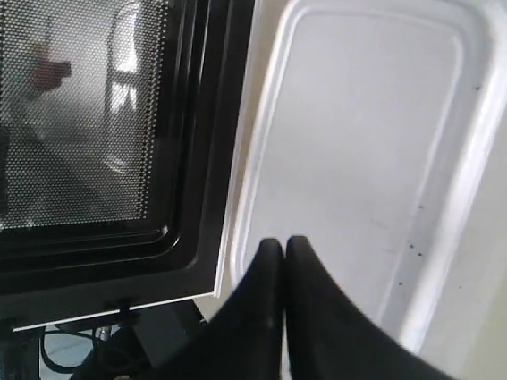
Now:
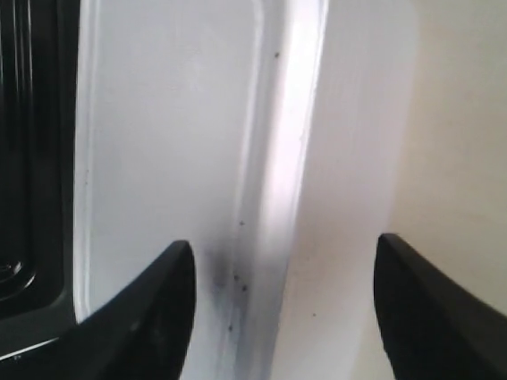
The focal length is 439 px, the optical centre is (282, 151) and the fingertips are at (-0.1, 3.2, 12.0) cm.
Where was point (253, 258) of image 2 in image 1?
[432, 233]
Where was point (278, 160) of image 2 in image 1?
[465, 165]
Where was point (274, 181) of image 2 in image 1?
[459, 179]
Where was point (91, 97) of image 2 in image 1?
[275, 100]
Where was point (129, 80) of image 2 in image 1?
[319, 92]
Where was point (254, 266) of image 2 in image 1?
[432, 239]
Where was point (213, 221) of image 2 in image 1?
[394, 204]
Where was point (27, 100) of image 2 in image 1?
[192, 94]
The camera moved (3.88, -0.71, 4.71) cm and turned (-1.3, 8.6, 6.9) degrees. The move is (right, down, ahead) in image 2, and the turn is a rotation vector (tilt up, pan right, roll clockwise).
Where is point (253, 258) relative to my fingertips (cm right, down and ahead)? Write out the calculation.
Same point in image 1: (432, 233)
Lens distortion: small
With the camera's turn undone = (432, 233) rotated by (1.3, -8.6, -6.9) degrees = (369, 206)
Shift in x = 369 - 253 = 116 px
Pixels from centre = 369 - 282 = 87 px
Depth = (focal length * move right - pixels from centre * move ahead) / shift = (439 * 3.88 - 87 * 4.71) / 116 = (1703.32 - 409.77) / 116 = 1293.55 / 116 = 11.2 cm
Right of the camera = (x - centre x) * depth / focal length = (253 - 282) * 11.2 / 439 = -0.7 cm
Down from the camera = (y - centre y) * depth / focal length = (258 - 151) * 11.2 / 439 = 2.7 cm
Offset = (right, down, depth) - fingertips = (-0.7, 2.7, 11.2) - (-0.1, 3.2, 12.0) = (-0.6, -0.5, -0.8) cm
Would the fingertips close on that exact spot? yes
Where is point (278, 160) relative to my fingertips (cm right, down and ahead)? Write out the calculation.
Same point in image 1: (465, 165)
Lens distortion: small
With the camera's turn undone = (465, 165) rotated by (1.3, -8.6, -6.9) degrees = (392, 137)
Shift in x = 392 - 278 = 114 px
Pixels from centre = 392 - 282 = 110 px
Depth = (focal length * move right - pixels from centre * move ahead) / shift = (439 * 3.88 - 110 * 4.71) / 114 = (1703.32 - 518.1) / 114 = 1185.22 / 114 = 10.4 cm
Right of the camera = (x - centre x) * depth / focal length = (278 - 282) * 10.4 / 439 = -0.1 cm
Down from the camera = (y - centre y) * depth / focal length = (160 - 151) * 10.4 / 439 = 0.2 cm
Offset = (right, down, depth) - fingertips = (-0.1, 0.2, 10.4) - (-0.1, 3.2, 12.0) = (0.0, -3.0, -1.6) cm
Would the fingertips close on that exact spot? no
